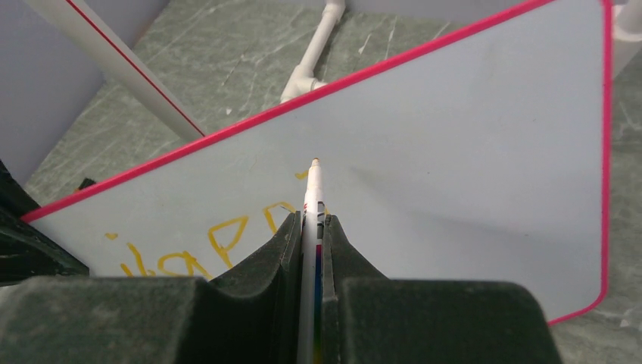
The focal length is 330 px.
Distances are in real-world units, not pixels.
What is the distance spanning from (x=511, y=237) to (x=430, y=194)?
0.086 m

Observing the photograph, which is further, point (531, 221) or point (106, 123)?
point (106, 123)

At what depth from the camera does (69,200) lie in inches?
8.44

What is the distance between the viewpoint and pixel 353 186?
23.4 centimetres

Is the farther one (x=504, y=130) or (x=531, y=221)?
(x=531, y=221)

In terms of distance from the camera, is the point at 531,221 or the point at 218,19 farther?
the point at 218,19

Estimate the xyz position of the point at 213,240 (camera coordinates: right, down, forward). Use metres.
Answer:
(-0.085, 0.045, 0.245)

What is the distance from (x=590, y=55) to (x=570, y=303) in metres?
0.231

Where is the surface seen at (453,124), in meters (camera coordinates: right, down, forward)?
(0.085, -0.037, 0.219)

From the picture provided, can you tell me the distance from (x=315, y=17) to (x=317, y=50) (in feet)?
0.387

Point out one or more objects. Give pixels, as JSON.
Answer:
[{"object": "marker", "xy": [312, 189]}]

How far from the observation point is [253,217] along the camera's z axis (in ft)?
0.785

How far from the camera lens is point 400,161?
22.8cm

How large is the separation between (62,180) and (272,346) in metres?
0.706

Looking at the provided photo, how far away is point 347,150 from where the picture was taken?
22.2 cm

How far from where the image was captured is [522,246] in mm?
272

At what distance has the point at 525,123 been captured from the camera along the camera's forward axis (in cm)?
22.3

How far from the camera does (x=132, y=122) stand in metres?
0.611
